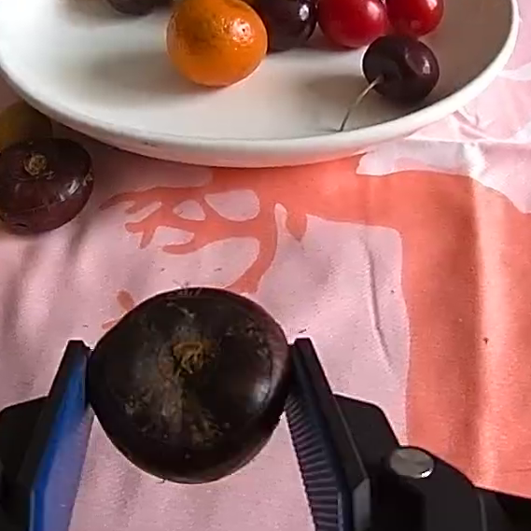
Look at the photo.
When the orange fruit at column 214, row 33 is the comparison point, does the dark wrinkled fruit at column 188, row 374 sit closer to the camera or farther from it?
closer

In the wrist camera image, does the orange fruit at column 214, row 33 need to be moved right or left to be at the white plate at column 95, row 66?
left

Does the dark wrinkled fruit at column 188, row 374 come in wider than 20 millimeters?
yes

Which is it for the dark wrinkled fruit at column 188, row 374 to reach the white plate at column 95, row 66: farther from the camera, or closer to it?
farther

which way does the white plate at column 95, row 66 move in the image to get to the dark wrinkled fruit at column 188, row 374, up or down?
down

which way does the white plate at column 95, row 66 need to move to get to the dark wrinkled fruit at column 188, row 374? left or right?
right

